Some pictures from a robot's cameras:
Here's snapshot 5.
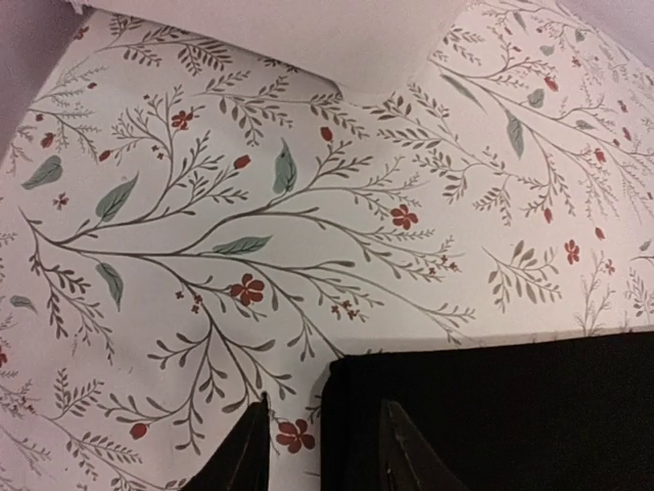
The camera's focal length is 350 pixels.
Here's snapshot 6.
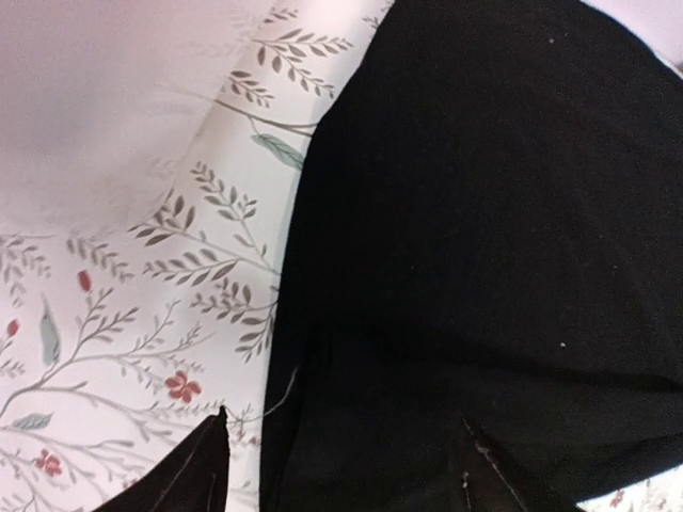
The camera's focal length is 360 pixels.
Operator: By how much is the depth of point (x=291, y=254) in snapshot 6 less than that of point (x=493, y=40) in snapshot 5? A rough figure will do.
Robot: 9 cm
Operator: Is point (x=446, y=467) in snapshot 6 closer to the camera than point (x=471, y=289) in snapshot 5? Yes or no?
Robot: Yes
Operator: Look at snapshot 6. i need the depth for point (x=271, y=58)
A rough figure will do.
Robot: 16 cm
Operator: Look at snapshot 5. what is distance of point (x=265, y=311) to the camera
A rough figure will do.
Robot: 16 cm
